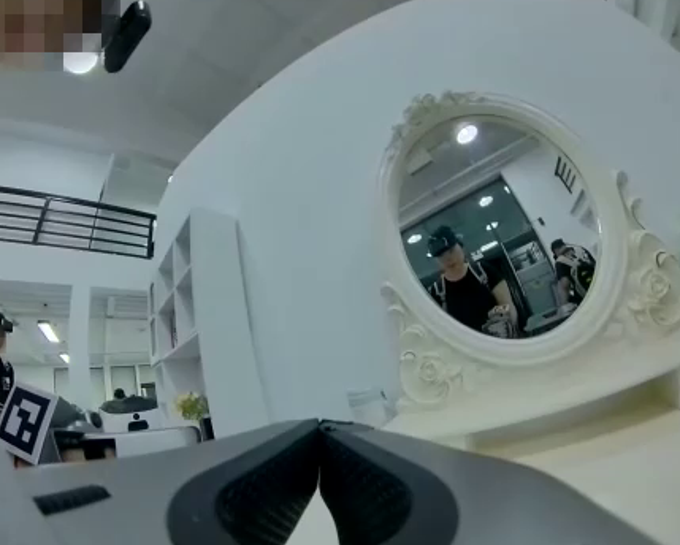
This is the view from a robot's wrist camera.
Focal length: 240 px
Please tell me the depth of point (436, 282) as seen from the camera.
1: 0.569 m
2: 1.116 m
1

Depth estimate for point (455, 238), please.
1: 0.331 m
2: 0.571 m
2

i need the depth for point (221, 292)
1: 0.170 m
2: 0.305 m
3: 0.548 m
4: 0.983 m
4

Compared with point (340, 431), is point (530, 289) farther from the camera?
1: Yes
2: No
1

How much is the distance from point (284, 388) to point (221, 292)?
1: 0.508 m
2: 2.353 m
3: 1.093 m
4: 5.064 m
1

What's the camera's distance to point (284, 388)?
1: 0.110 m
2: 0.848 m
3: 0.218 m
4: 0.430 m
2

